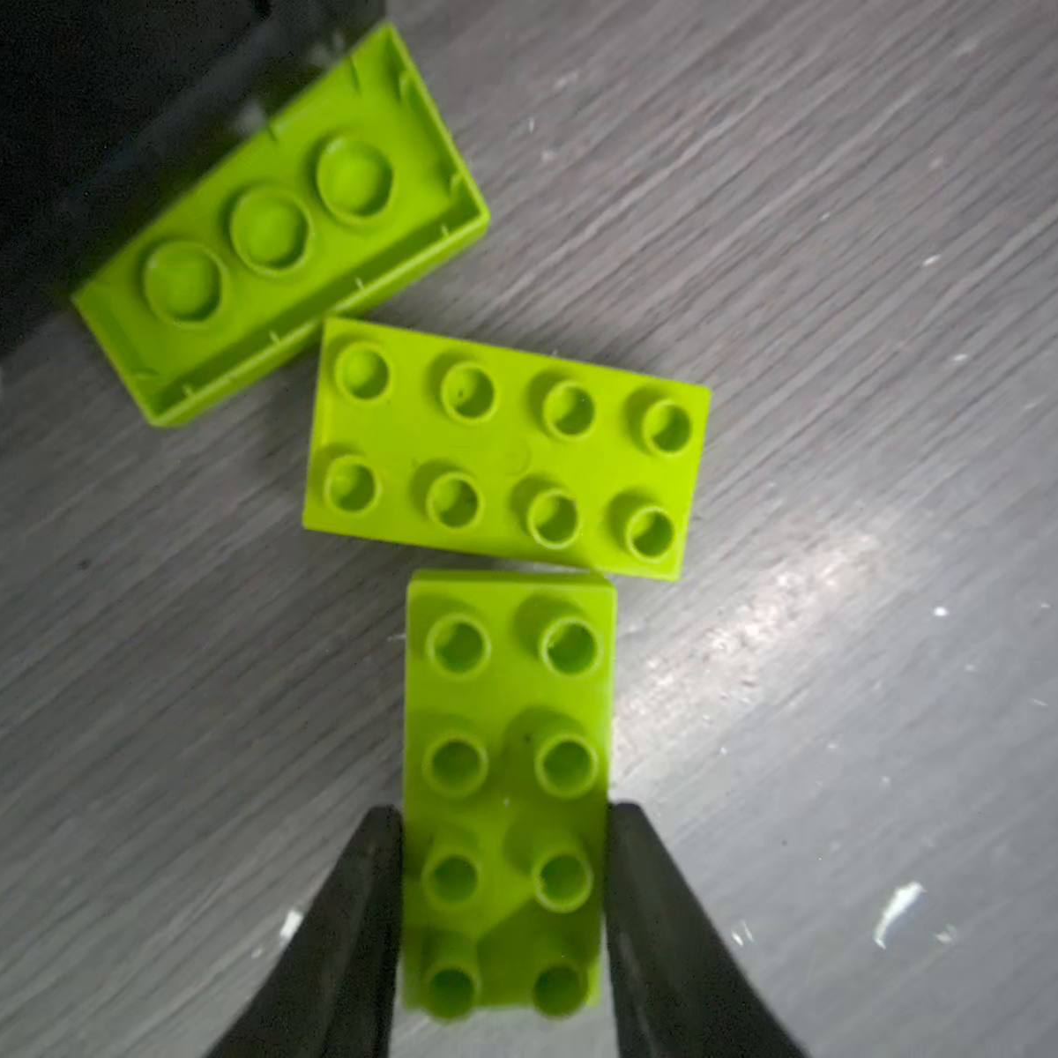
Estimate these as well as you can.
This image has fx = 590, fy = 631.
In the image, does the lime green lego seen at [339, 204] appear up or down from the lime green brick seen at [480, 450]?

Up.

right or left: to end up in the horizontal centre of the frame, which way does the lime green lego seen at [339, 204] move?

Right.

